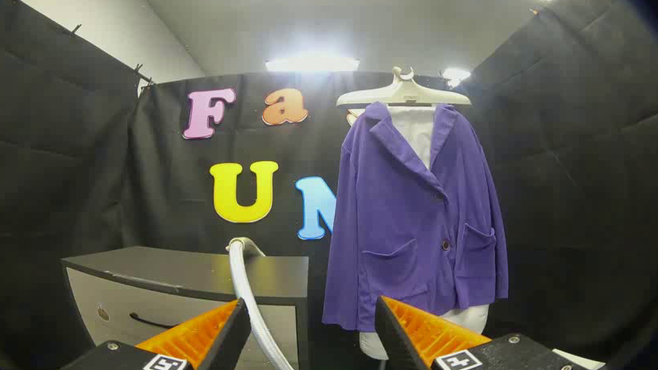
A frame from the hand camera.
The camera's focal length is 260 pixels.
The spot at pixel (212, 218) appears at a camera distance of one hundred six centimetres.
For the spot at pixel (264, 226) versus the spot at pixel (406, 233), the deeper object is the spot at pixel (264, 226).
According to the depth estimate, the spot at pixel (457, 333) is nine centimetres from the camera.
